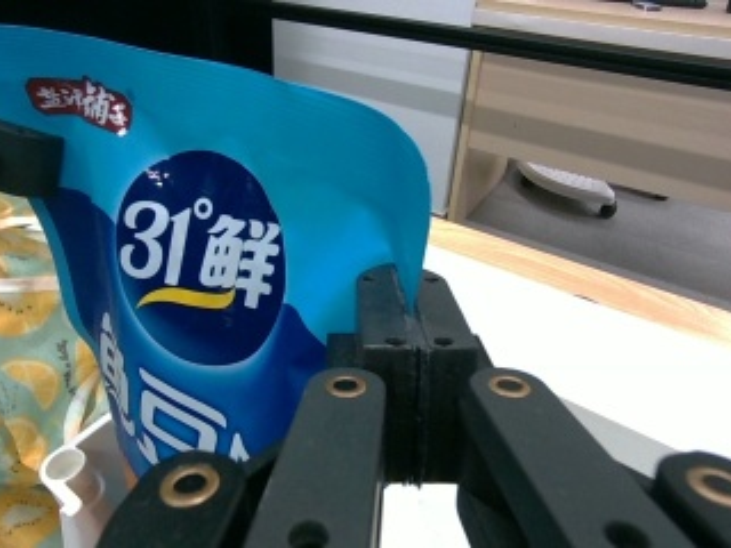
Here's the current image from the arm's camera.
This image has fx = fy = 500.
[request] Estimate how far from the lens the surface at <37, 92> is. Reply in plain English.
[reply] It's 16.0 centimeters away.
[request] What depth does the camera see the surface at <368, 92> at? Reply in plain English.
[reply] 162.1 centimeters, roughly.
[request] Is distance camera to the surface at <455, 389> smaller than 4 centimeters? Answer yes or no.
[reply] No.
